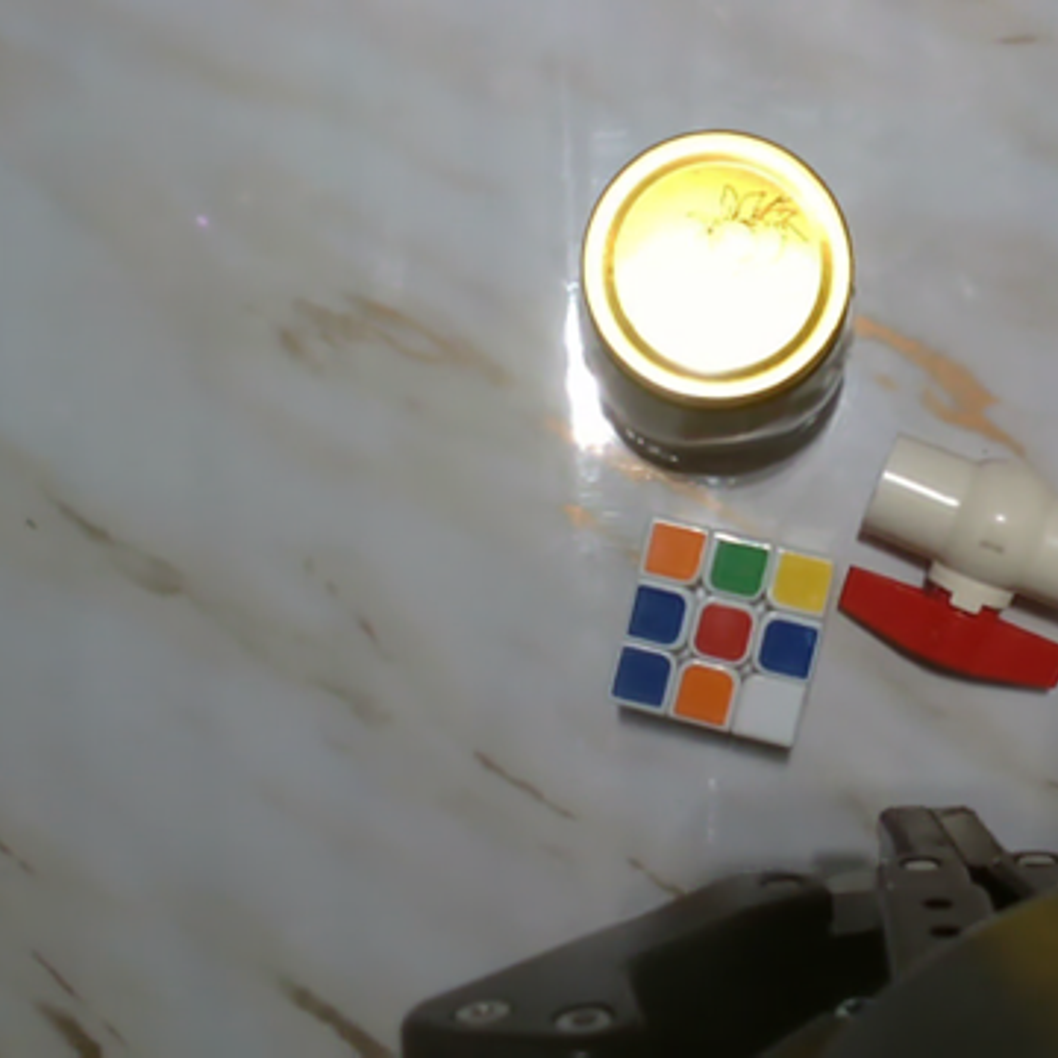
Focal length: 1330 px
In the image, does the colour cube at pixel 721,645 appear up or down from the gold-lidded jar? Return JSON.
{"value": "down"}
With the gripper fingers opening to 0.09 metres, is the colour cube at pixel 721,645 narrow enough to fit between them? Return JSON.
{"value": true}
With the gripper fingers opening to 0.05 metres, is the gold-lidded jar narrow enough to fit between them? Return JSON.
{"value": false}
